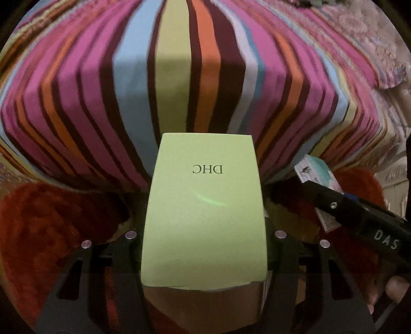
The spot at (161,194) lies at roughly 3.3 in from the camera.
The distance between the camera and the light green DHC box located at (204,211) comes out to 3.1 in.
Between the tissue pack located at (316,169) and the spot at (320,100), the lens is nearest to the tissue pack located at (316,169).
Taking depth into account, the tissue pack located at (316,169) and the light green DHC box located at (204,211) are 3.5 in apart.
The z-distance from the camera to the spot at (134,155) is 7.8 in.
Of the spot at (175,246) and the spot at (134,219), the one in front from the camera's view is the spot at (175,246).
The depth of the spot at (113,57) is 3.7 in.
